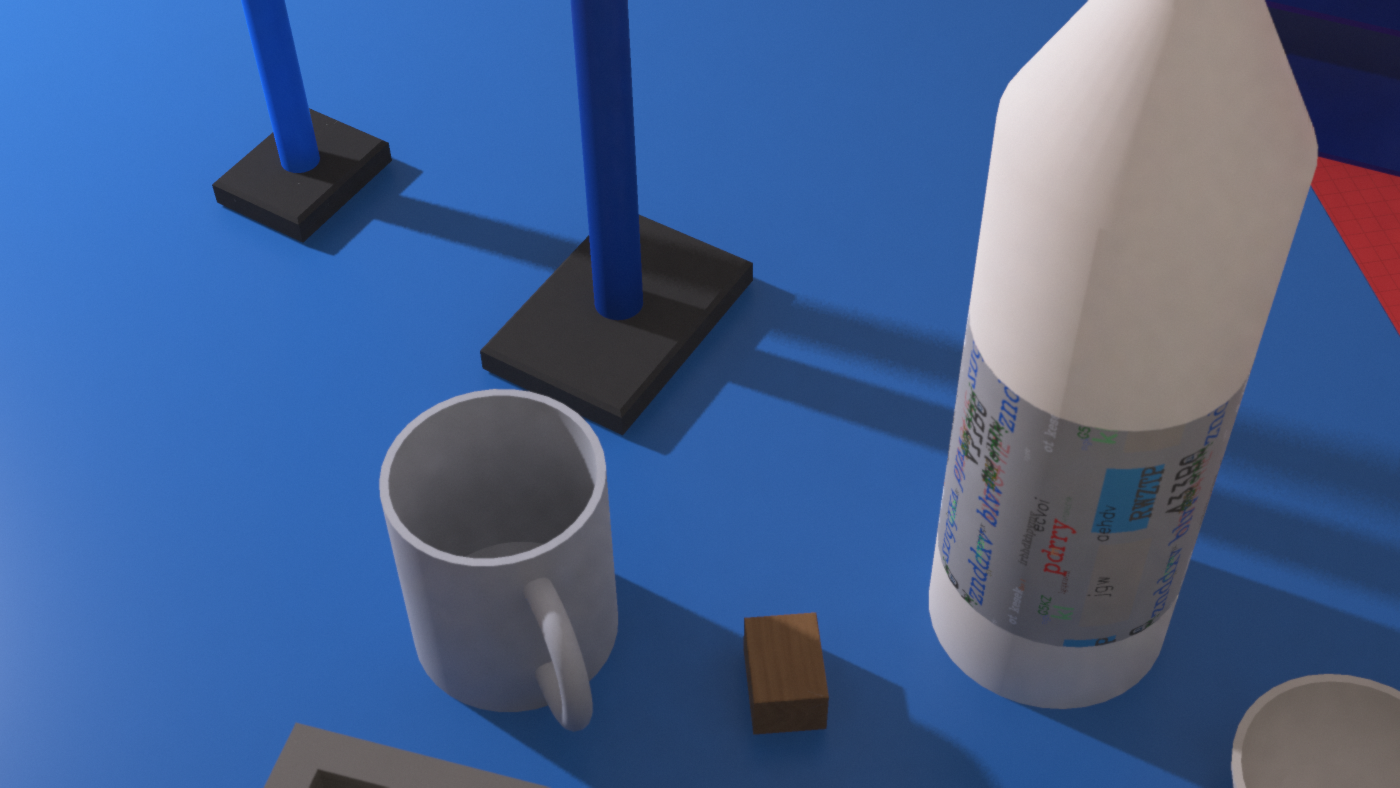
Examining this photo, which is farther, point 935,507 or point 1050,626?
point 935,507

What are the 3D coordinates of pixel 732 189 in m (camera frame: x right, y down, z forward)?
(0.015, -0.094, 0.837)

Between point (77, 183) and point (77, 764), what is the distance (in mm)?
311

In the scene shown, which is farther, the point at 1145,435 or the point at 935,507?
the point at 935,507

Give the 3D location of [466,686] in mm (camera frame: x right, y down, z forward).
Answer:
(-83, 104, 650)

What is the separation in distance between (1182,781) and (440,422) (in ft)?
0.941

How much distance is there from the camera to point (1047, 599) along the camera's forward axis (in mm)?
607

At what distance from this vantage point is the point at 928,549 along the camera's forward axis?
0.702 metres

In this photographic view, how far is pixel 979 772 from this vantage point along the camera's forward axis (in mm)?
639

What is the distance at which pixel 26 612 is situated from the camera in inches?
27.10

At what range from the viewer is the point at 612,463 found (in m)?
0.732

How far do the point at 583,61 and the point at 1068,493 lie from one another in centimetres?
23.9

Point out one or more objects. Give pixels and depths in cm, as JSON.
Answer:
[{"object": "block", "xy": [785, 673], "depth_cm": 64.1}]

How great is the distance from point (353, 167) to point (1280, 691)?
0.458 m

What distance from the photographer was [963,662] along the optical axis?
26.08 inches

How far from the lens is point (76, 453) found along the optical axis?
73.9cm

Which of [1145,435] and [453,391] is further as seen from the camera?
[453,391]

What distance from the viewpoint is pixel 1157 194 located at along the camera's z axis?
47.6 centimetres
